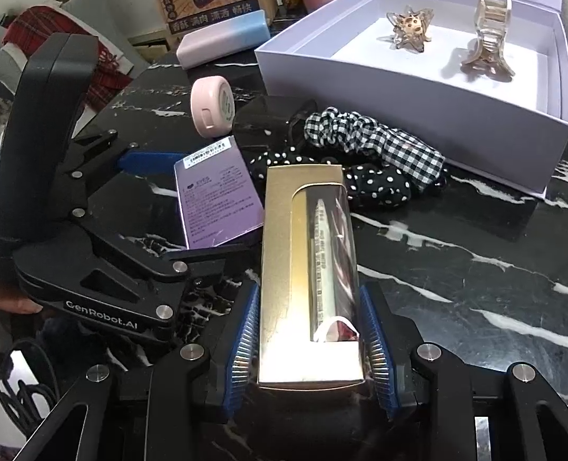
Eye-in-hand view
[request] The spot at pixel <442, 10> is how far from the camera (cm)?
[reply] 27.2
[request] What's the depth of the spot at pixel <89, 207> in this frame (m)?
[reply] 0.261
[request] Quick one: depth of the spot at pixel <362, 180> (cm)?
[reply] 17.6
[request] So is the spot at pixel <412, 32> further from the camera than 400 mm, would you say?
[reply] no
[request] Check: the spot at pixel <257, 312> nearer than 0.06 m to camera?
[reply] no
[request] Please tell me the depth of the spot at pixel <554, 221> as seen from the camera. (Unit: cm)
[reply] 14.5
